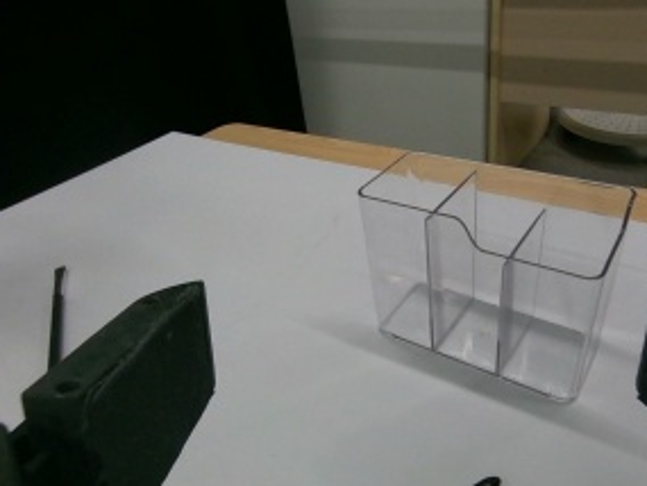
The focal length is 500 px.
How wide should I open the fingers to get around the organizer @ [464, 260]?
~5.0 inches

